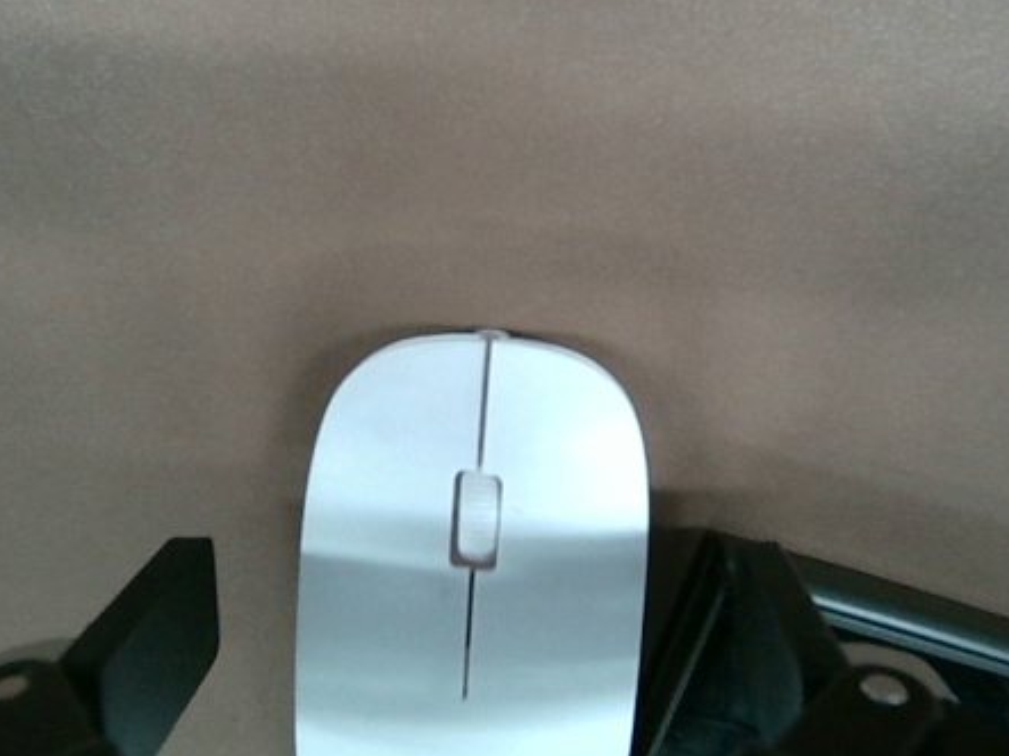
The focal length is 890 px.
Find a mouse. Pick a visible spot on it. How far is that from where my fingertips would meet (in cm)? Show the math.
Where the fingertips would meet: at (475, 591), depth ≈ 16.4 cm
Mouse: at (474, 511), depth ≈ 13.8 cm
Ahead = object depth - fingertip depth = 13.8 - 16.4 = -2.6 cm
Right of the fingertips ≈ 0.2 cm
Down from the fingertips ≈ -2.3 cm
Total distance = √(ahead² + right² + down²) = √((-2.6)² + 0.2² + (-2.3)²) = 3.5 cm
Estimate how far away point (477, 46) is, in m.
0.143
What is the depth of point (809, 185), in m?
0.147
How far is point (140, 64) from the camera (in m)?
0.145
